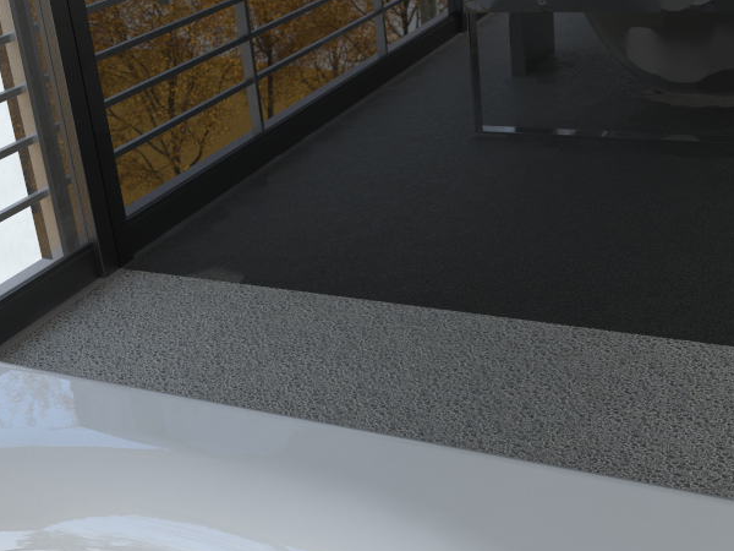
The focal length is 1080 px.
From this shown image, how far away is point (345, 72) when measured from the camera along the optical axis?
2.35 metres

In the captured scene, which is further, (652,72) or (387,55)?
(387,55)

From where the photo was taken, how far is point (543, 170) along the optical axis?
7.36ft

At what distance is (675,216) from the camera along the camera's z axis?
2.16 metres

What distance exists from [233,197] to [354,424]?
0.76 metres

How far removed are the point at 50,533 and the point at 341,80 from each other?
55.5 inches

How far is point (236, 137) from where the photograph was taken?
2.55 metres

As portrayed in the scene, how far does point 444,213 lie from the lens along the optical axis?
2390 mm

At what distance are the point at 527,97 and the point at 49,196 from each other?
485 cm

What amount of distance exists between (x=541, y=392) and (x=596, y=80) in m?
0.62

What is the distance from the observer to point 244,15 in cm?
239

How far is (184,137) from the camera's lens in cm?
261

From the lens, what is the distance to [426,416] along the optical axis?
211 centimetres

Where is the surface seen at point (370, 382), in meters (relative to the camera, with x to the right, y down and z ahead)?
(0.01, 0.22, 2.24)

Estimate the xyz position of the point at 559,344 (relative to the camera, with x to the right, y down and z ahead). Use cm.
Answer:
(40, 14, 231)

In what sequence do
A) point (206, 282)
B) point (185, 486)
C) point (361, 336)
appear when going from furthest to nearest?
point (206, 282), point (361, 336), point (185, 486)

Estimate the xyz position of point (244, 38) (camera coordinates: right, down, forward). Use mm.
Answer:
(-278, -535, 2418)

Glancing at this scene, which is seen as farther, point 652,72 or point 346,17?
point 346,17

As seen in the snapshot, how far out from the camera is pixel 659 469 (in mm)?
1895

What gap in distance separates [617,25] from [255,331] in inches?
41.4

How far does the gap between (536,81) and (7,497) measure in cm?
138

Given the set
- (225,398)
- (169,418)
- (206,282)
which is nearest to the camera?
(169,418)

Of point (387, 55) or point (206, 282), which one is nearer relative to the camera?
point (387, 55)
